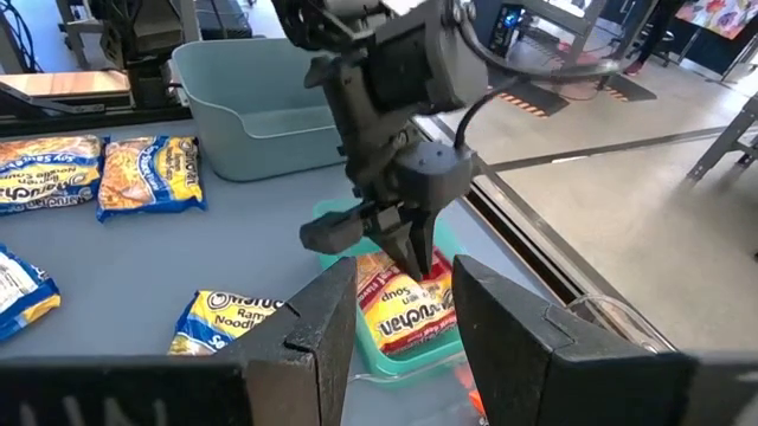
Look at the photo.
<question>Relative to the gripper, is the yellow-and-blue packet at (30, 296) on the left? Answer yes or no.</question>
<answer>Yes.</answer>
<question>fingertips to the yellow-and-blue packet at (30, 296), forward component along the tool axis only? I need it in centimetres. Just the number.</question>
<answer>17.0</answer>
